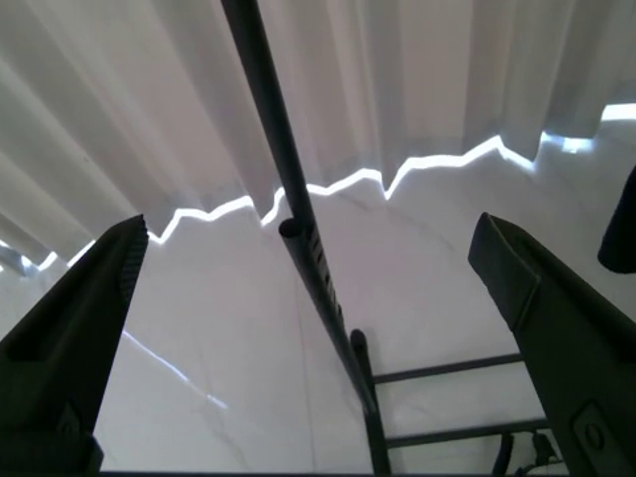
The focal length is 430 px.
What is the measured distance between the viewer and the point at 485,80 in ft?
3.904

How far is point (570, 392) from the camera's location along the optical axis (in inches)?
5.85

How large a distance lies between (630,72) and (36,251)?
1.869 meters

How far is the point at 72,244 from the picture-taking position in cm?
137.3

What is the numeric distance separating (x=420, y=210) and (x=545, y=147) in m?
0.416

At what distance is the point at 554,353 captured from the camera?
0.158 m

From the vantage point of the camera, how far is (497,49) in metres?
1.102

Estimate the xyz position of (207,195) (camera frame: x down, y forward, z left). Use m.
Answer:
(-0.141, 1.387, 0.364)

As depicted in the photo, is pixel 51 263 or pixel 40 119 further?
pixel 51 263

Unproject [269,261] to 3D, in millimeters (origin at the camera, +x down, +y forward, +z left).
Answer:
(70, 1294, 148)

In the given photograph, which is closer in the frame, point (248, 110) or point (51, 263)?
point (248, 110)

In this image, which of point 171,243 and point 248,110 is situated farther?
point 171,243

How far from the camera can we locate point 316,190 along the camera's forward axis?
1.392 meters

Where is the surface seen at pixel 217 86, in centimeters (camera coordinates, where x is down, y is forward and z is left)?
(-37.2, 103.6, 24.6)

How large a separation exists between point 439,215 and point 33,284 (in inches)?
52.68

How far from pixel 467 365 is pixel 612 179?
0.668 m

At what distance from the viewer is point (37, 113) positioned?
99.5 centimetres

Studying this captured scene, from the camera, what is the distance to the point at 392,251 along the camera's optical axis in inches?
49.18

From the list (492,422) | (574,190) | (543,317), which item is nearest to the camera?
(543,317)

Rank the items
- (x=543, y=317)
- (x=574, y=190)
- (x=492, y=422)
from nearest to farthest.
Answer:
(x=543, y=317)
(x=492, y=422)
(x=574, y=190)

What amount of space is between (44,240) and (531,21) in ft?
4.940

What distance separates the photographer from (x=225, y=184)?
1354mm

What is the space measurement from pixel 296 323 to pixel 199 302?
30.6 centimetres
